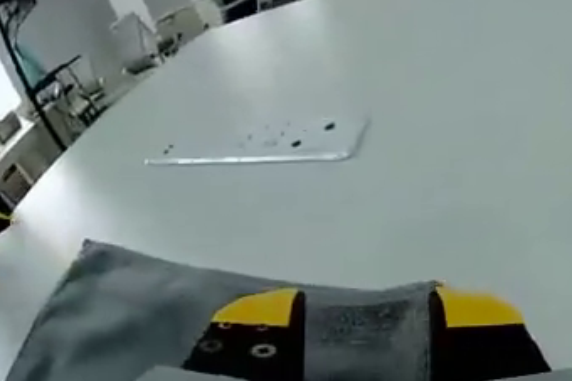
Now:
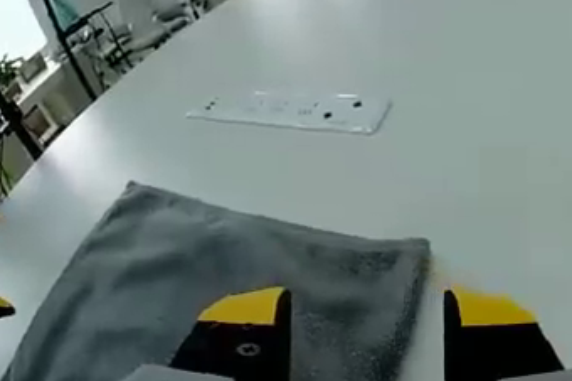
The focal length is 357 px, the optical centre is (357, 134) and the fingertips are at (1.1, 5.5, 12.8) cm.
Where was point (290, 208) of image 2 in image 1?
[259, 257]
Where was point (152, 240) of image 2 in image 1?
[108, 304]
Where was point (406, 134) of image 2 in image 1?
[391, 152]
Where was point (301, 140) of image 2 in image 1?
[272, 174]
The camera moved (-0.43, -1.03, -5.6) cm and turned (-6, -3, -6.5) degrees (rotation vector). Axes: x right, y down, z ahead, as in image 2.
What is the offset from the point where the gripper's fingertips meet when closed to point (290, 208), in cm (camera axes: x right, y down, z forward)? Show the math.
Same point in image 1: (259, 257)
Lens distortion: too large to triangulate
Estimated depth: about 28.5 cm
Right of the camera: about -5.6 cm
Down from the camera: about 6.1 cm
From the fingertips = (right, down, depth) - fingertips = (-5.6, 6.1, 28.5) - (1.1, 5.5, 12.8) = (-6.7, 0.6, 15.7) cm
Is that point where the fingertips would close? no
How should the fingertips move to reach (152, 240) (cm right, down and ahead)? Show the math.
Same point in image 1: (108, 304)
Lens distortion: too large to triangulate
Estimated depth: about 29.0 cm
Right of the camera: about -19.7 cm
Down from the camera: about 10.2 cm
From the fingertips = (right, down, depth) - fingertips = (-19.7, 10.2, 29.0) - (1.1, 5.5, 12.8) = (-20.8, 4.7, 16.2) cm
Is that point where the fingertips would close? no
